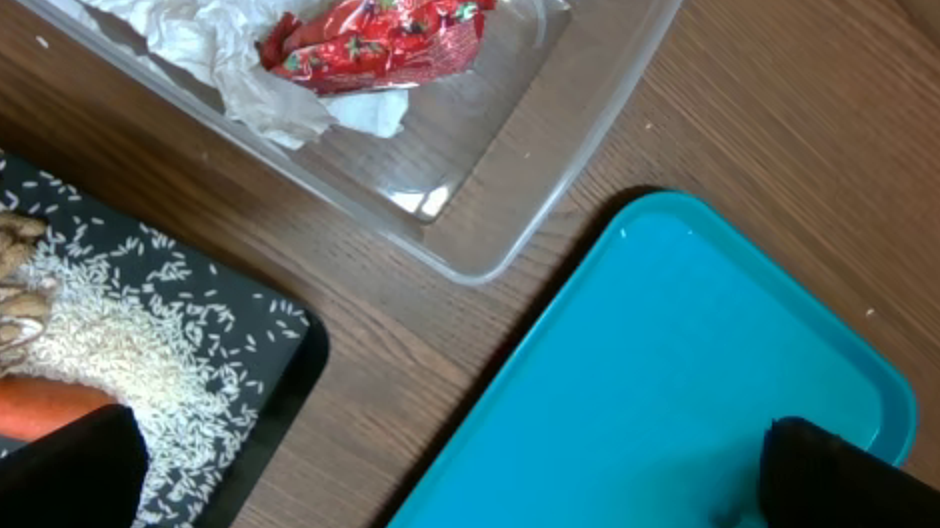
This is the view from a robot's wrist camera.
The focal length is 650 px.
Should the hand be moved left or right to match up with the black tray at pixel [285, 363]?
left

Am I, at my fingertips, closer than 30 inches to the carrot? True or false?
True.

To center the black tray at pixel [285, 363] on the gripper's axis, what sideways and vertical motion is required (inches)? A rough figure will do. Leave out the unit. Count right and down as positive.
[-4, 7]

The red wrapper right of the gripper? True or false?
False.

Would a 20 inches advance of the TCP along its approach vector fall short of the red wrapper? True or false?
False.

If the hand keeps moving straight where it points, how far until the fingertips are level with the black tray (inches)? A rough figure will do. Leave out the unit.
9

